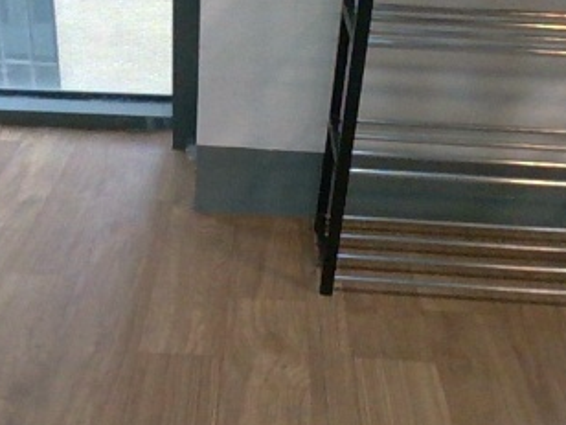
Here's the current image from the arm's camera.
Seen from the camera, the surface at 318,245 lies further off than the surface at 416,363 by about 25.1 cm.
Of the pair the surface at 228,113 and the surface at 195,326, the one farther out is the surface at 228,113.
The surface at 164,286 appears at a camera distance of 102.7 cm.
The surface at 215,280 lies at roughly 104.9 cm from the camera.
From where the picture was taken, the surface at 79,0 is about 166.8 cm away.
